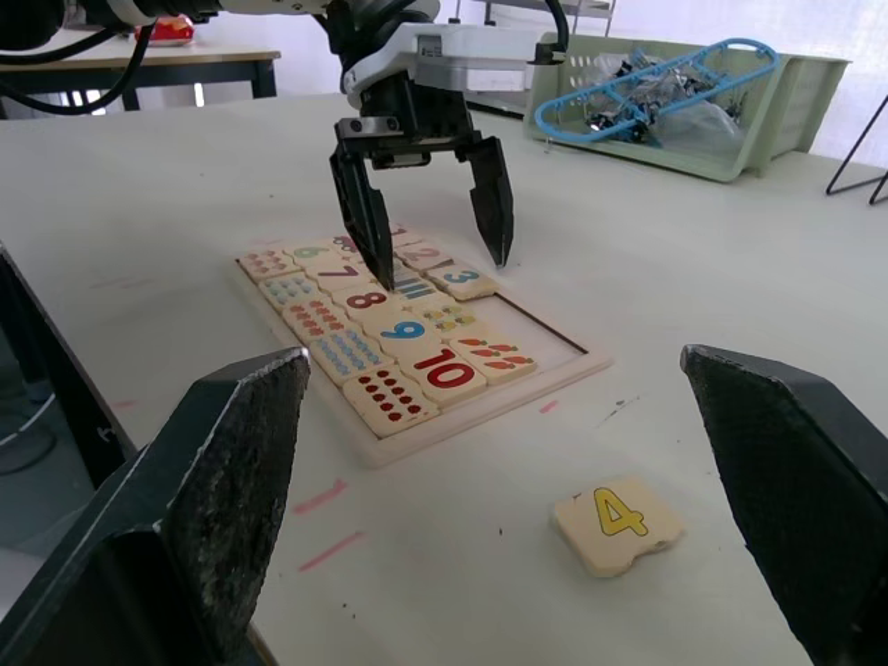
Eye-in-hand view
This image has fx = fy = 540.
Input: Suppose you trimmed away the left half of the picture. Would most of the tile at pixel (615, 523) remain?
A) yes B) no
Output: A) yes
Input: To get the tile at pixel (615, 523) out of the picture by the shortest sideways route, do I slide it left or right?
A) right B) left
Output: A) right
